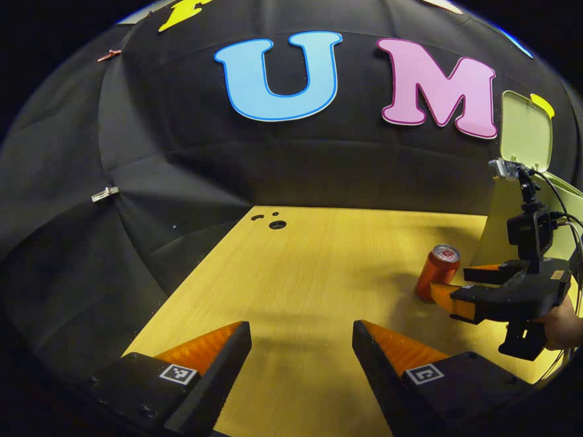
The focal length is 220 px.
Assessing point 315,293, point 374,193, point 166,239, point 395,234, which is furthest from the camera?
point 166,239

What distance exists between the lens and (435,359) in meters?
0.07

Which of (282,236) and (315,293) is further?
(282,236)

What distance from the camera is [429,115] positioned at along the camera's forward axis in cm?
40.0

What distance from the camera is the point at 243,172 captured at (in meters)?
0.64

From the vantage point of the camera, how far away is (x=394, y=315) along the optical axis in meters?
0.30

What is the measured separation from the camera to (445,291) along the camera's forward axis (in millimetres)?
221

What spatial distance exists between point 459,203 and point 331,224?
0.43 m

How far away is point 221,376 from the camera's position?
8.1cm

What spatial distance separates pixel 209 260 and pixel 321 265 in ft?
0.94

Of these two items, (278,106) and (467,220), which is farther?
(467,220)

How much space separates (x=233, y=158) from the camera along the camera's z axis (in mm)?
606

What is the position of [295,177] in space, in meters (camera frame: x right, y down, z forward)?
(0.011, -0.139, 0.623)

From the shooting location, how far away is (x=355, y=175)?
0.58 meters

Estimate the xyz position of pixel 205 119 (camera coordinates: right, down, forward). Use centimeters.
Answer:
(-25.3, -33.2, 52.7)

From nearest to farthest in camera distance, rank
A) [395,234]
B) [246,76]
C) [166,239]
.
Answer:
1. [246,76]
2. [395,234]
3. [166,239]

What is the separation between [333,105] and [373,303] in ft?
1.68

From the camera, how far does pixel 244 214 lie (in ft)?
2.50

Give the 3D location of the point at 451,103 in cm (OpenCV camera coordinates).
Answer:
(40.4, -35.0, 35.0)

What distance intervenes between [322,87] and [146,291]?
925mm

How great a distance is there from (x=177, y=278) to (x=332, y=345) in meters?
0.69

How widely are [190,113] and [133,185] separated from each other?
32.0 centimetres

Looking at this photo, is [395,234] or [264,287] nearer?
[264,287]
